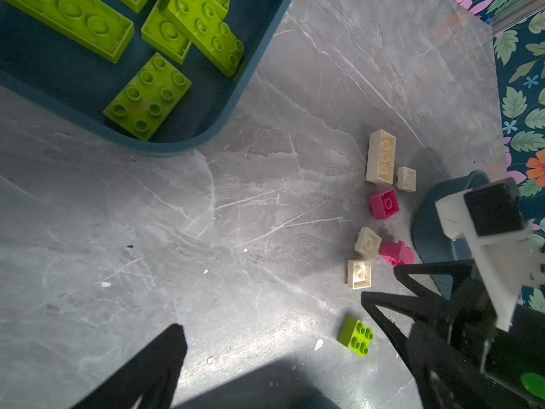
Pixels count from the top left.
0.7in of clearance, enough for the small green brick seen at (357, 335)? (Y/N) N.
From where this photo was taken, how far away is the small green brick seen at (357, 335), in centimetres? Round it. 27cm.
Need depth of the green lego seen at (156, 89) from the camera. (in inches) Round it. 7in.
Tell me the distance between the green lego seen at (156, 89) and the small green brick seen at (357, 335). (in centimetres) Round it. 31cm.
